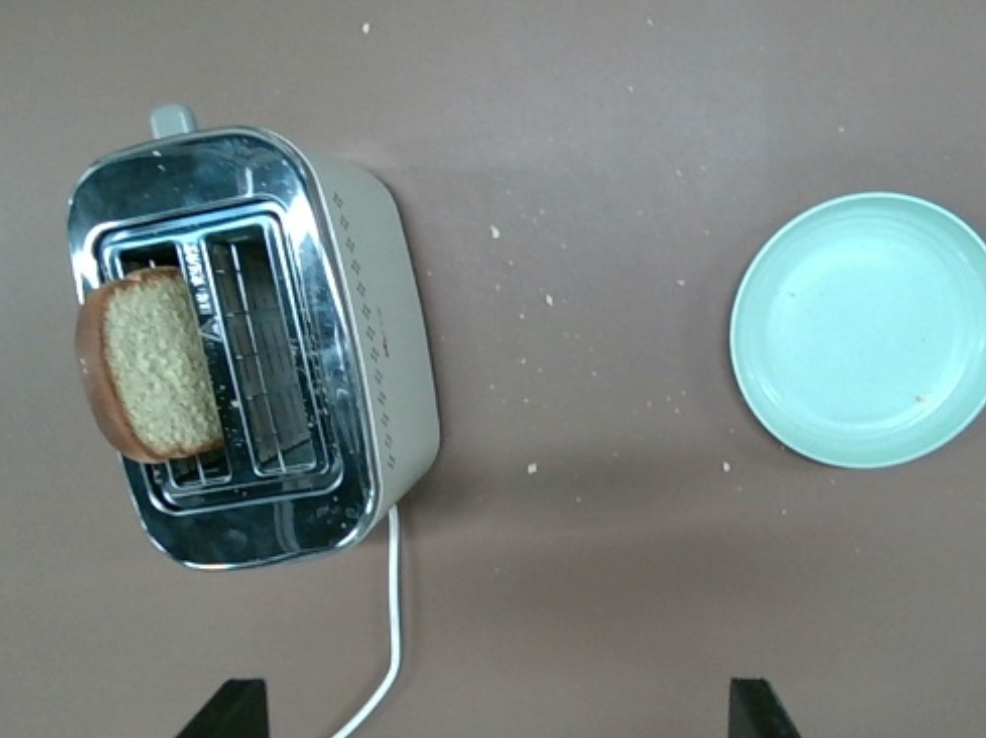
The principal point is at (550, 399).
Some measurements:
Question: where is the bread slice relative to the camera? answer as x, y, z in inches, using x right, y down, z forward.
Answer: (-8.7, -1.1, 16.4)

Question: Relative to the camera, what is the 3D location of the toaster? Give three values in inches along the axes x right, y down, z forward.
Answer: (-5.6, -3.1, 16.8)

